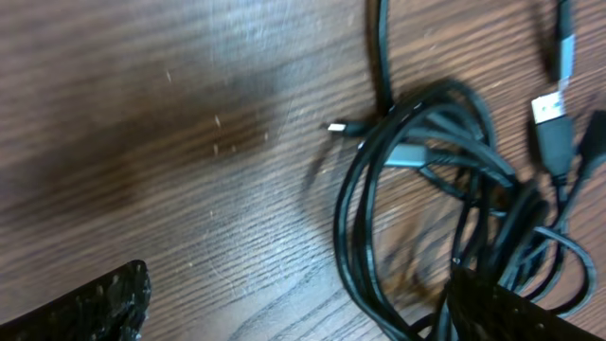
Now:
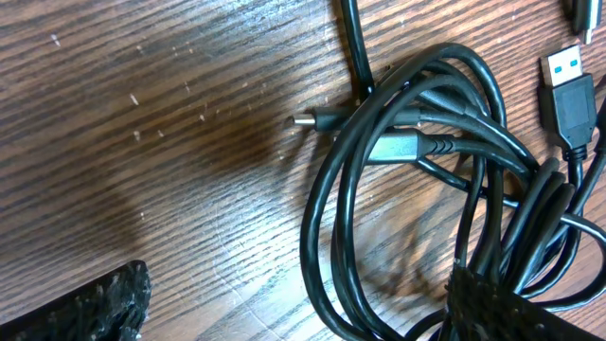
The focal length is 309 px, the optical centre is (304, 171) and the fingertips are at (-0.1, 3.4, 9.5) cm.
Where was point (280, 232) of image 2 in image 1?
[317, 234]
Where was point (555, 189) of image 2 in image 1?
[535, 204]
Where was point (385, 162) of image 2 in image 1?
[398, 166]
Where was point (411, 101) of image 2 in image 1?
[421, 120]
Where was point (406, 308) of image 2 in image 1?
[407, 305]
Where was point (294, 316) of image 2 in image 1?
[324, 310]
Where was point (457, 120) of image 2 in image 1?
[455, 139]
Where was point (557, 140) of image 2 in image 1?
[543, 167]
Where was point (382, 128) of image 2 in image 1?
[398, 138]
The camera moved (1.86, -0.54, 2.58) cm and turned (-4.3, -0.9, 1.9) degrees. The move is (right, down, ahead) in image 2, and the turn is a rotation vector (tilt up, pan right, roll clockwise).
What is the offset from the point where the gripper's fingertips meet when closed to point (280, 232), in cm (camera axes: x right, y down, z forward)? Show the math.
Match in image 1: (317, 234)
Lens distortion: small
Without the rotation = (317, 234) rotated by (4.3, 0.9, -1.9) degrees = (323, 210)
Disparity in x = 323 − 280 = 43 px
Pixels from centre = 323 − 304 = 19 px
Depth = (focal length × move right − pixels from centre × move ahead) ÷ disparity = (309 × 1.86 − 19 × 2.58) ÷ 43 = (574.74 − 49.02) ÷ 43 = 525.72 ÷ 43 = 12.2 cm
Right of the camera = (x − centre x) × depth ÷ focal length = (280 − 304) × 12.2 ÷ 309 = -0.9 cm
Down from the camera = (y − centre y) × depth ÷ focal length = (232 − 171) × 12.2 ÷ 309 = 2.4 cm
From the fingertips = (right, down, depth) − fingertips = (-0.9, 2.4, 12.2) − (-0.1, 3.4, 9.5) = (-0.8, -1.0, 2.7) cm
Would closing now pinch that exact spot? no
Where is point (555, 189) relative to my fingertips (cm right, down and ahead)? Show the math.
Match in image 1: (535, 204)
Lens distortion: small
Without the rotation = (535, 204) rotated by (4.3, 0.9, -1.9) degrees = (542, 173)
Disparity in y = 173 − 189 = -16 px
Pixels from centre = 173 − 171 = 2 px
Depth = (focal length × move down − pixels from centre × move ahead) ÷ disparity = (309 × (-0.54) − 2 × 2.58) ÷ (-16) = (-166.86 − 5.16) ÷ (-16) = -172.02 ÷ (-16) = 10.8 cm
Right of the camera = (x − centre x) × depth ÷ focal length = (555 − 304) × 10.8 ÷ 309 = 8.8 cm
Down from the camera = (y − centre y) × depth ÷ focal length = (189 − 171) × 10.8 ÷ 309 = 0.6 cm
From the fingertips = (right, down, depth) − fingertips = (8.8, 0.6, 10.8) − (-0.1, 3.4, 9.5) = (8.9, -2.8, 1.3) cm
Would closing now pinch that exact spot? no
